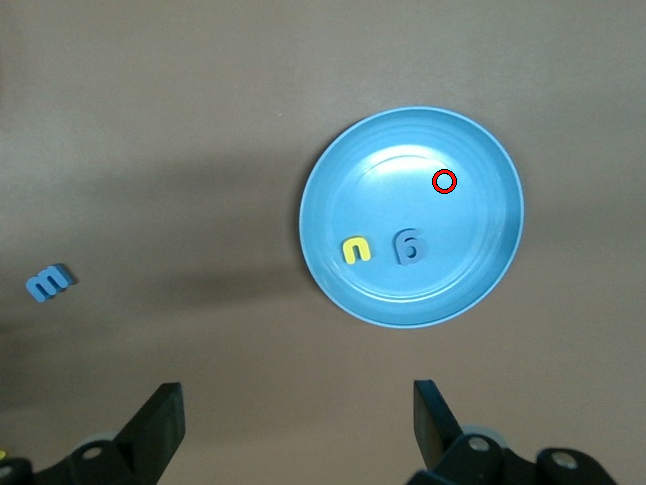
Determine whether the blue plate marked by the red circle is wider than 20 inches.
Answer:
Nope
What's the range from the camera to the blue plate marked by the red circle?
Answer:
About 13.9 inches
